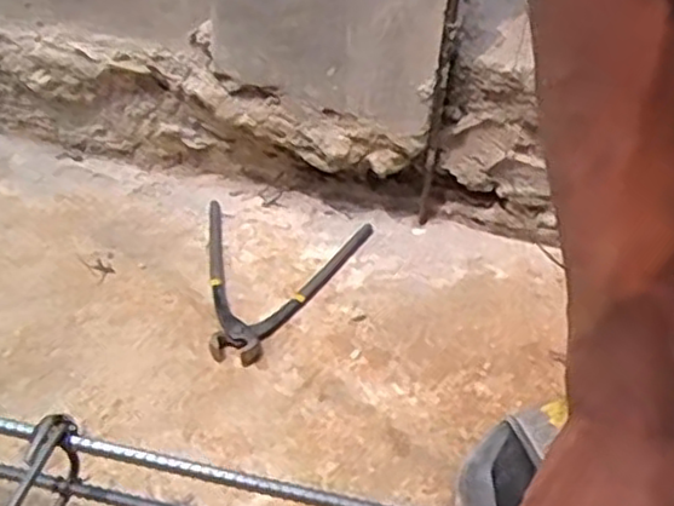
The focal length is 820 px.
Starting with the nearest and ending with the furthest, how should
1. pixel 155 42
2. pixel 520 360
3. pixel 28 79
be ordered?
pixel 520 360, pixel 155 42, pixel 28 79

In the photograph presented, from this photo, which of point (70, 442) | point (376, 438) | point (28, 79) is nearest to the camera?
point (70, 442)

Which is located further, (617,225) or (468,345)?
(468,345)

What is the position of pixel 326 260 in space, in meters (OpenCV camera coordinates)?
(-0.011, 0.008, 0.790)

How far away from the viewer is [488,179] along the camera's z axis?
0.78 m

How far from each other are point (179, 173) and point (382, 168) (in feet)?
0.77

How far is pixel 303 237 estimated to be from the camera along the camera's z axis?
80.9 cm

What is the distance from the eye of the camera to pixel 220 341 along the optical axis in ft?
2.26

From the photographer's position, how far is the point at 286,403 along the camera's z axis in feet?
2.15

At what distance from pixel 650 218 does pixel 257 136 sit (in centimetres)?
54.5

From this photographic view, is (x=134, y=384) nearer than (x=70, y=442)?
No

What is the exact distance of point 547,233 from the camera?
800 mm

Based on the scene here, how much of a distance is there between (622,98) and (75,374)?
1.690 ft

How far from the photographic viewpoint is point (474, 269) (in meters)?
0.79

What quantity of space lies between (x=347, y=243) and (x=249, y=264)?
0.10 meters

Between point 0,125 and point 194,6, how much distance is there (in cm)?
31.1

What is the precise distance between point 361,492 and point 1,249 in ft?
1.43

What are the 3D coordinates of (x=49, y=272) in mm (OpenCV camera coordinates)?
(-272, 19, 772)

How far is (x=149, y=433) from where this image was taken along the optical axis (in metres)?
0.63

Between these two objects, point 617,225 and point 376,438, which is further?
point 376,438

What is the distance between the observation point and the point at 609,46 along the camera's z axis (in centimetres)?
29.5

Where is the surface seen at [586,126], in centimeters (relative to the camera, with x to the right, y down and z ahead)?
(9.5, -4.8, 31.0)

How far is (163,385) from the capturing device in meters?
0.67
